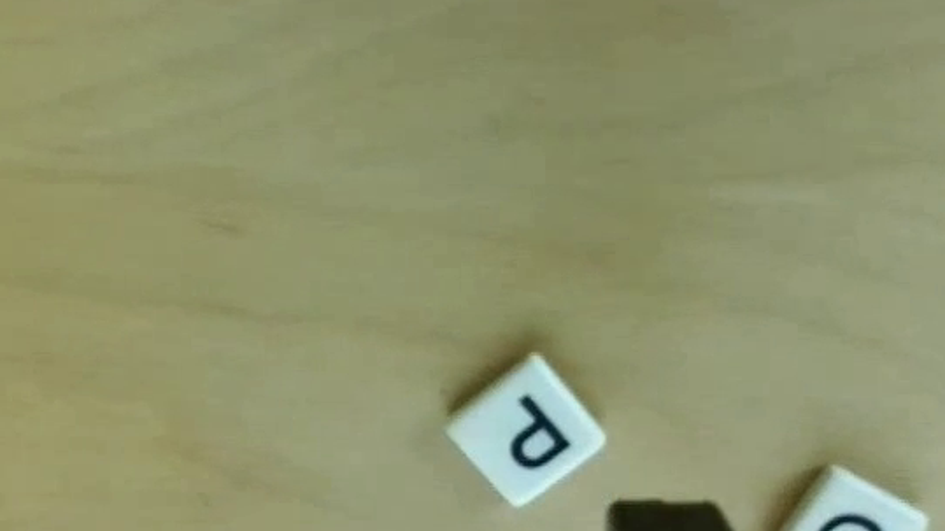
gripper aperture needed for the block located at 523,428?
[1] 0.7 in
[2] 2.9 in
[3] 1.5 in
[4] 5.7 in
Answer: [1]
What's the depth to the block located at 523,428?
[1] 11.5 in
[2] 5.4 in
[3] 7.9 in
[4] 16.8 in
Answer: [3]
